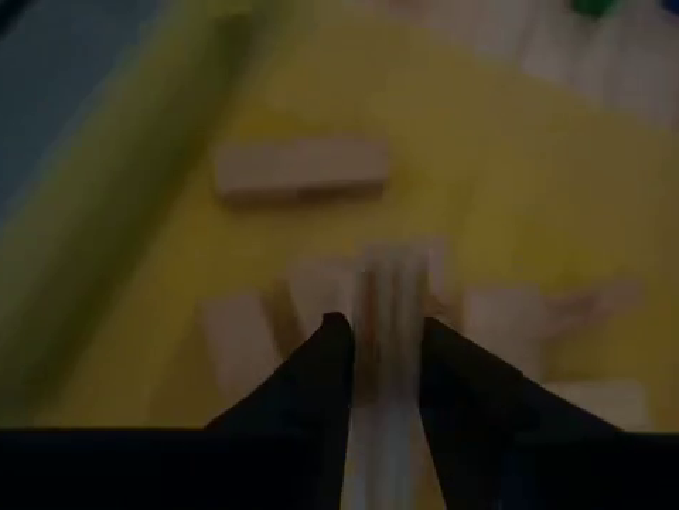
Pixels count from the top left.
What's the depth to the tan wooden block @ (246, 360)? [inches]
About 6.6in.
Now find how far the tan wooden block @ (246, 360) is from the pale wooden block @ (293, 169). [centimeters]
About 8.3cm.
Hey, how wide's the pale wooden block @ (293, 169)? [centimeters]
About 2.6cm.
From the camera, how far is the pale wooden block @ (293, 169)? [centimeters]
About 19.8cm.
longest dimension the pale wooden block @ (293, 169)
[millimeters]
About 75mm.
